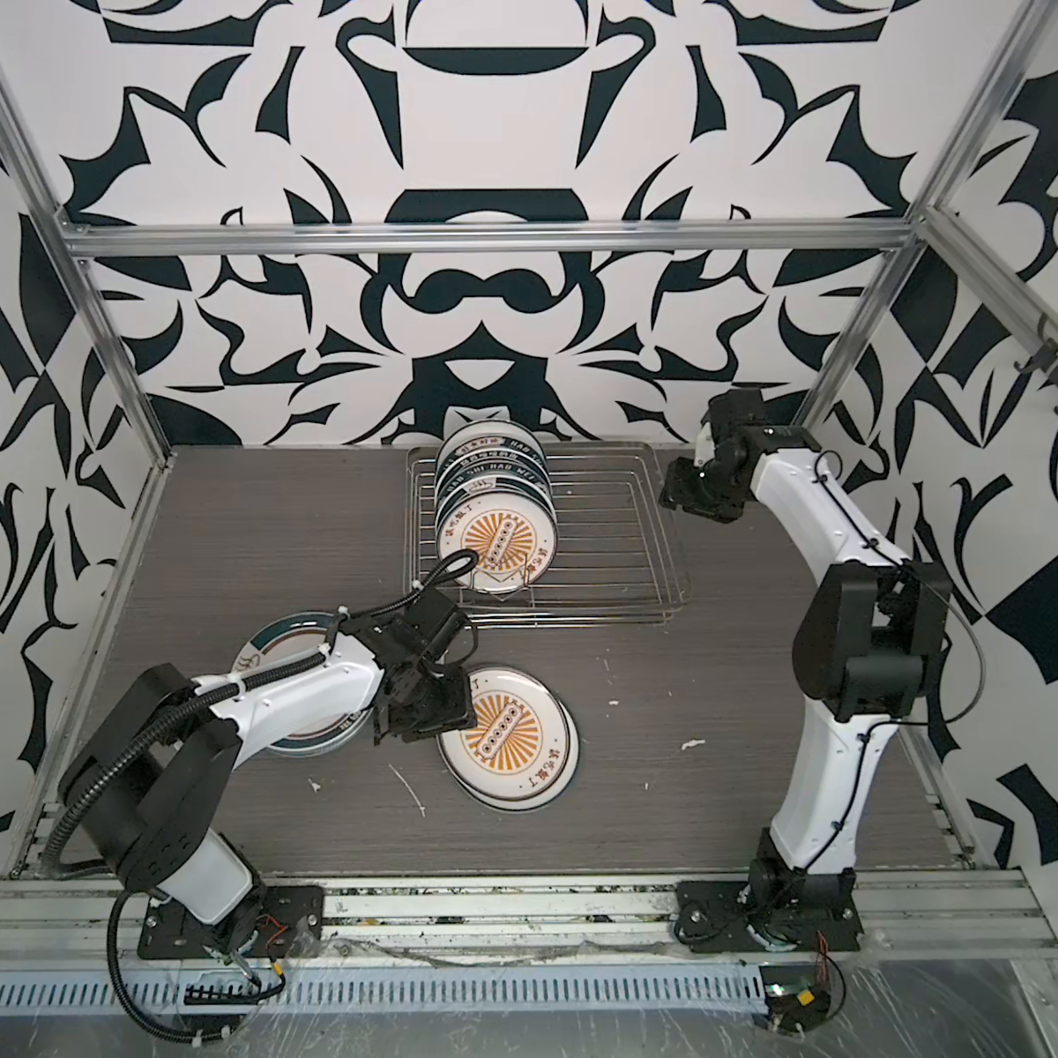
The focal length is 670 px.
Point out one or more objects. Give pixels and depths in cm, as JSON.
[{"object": "aluminium base rail", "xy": [994, 923], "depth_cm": 77.1}]
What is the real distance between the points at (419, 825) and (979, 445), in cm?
85.4
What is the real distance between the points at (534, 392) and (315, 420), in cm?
40.0
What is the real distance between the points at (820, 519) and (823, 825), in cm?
28.7
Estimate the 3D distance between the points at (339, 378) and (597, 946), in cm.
90.6
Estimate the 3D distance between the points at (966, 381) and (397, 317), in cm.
79.4
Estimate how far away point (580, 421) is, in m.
1.232
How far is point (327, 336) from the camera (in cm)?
108.8
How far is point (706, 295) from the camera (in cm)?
103.9
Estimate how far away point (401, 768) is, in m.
0.869
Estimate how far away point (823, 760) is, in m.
0.603
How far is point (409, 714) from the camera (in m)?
0.741
